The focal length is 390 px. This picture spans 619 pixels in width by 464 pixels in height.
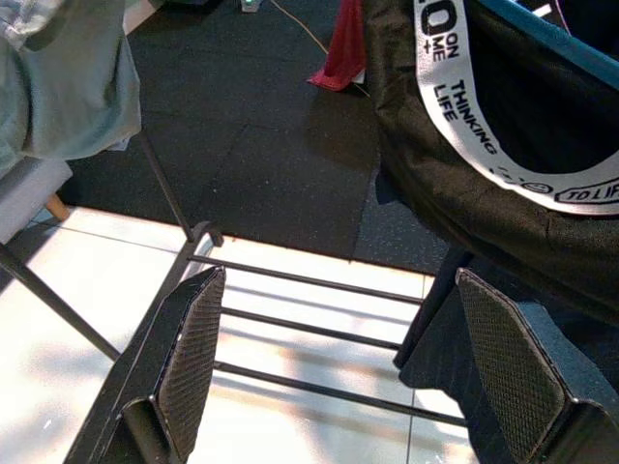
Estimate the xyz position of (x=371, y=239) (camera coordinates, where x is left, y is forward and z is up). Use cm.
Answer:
(-17.1, 107.4, -3.0)

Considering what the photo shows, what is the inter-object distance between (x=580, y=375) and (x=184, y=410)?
76 mm

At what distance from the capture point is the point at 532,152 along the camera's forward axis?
0.626ft

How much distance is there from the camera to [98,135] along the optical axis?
0.356 metres

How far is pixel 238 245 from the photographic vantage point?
1063mm

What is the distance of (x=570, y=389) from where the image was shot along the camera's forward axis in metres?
0.068

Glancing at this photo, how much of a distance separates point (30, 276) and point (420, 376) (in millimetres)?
530

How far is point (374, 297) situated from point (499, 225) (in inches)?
31.31

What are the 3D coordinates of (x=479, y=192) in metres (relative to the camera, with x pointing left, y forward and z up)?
(-0.086, 0.198, 0.018)

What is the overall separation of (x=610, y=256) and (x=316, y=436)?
0.754m

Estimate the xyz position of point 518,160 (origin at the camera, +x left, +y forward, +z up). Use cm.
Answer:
(-10.6, 19.7, 3.4)

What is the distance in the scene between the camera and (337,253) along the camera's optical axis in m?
1.046

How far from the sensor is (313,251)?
104.8 cm

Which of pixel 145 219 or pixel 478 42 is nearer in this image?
pixel 478 42

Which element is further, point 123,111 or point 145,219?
point 145,219

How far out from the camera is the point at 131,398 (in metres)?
0.066

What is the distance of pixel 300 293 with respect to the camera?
968mm

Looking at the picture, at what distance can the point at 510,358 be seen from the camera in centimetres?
8.5

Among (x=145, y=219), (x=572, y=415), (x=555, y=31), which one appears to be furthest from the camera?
(x=145, y=219)

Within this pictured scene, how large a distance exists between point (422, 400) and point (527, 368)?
0.830 metres

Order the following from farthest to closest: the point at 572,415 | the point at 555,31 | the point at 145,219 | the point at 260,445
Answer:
the point at 145,219
the point at 260,445
the point at 555,31
the point at 572,415

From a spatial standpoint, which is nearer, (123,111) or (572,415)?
(572,415)
